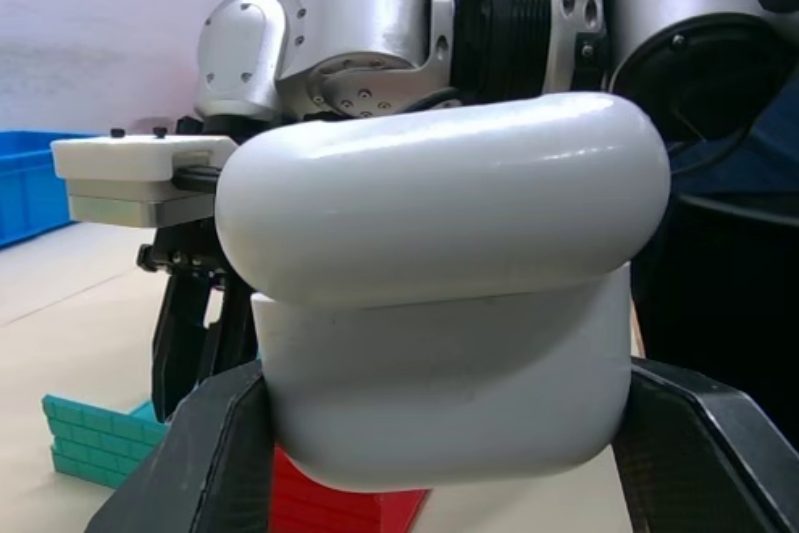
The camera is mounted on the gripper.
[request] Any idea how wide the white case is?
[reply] 4.9 cm
